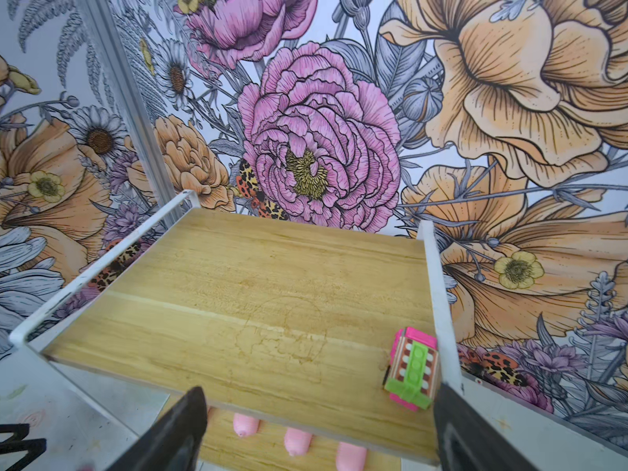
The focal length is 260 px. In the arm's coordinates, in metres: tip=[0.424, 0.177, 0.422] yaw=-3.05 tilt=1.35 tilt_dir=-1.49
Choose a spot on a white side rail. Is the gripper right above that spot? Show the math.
White side rail: pixel (19, 334)
Where the gripper would land: (315, 468)
Error right in the image ≈ -0.201 m
Error up in the image ≈ 0.066 m
Image right, in the arm's axes = (cos(yaw), sin(yaw)) = (cos(-3.05), sin(-3.05)) = (-0.996, -0.091)
Image up, in the arm's axes = (-sin(yaw), cos(yaw)) = (0.091, -0.996)
Move = error right × image right + error up × image up = -0.201 × (-0.996, -0.091) + 0.066 × (0.091, -0.996) = (0.206, -0.047) m
Target = tip + move = (0.424, 0.177) + (0.206, -0.047) = (0.630, 0.130) m
Distance to move = √(0.206² + (-0.047)²) = 0.211 m
Lined up (within 0.02 m)? 0.211 ≥ 0.02, so no
